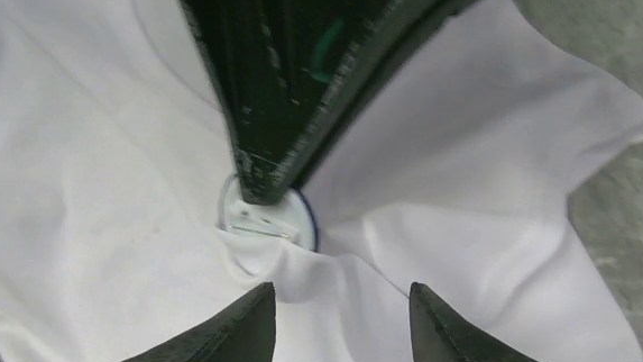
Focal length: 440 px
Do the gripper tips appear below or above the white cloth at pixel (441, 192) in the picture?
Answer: below
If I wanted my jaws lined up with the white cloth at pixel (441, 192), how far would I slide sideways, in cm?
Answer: right 4.6 cm
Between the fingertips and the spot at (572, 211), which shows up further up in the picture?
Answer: the spot at (572, 211)
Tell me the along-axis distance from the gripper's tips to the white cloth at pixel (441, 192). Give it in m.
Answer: 0.074 m
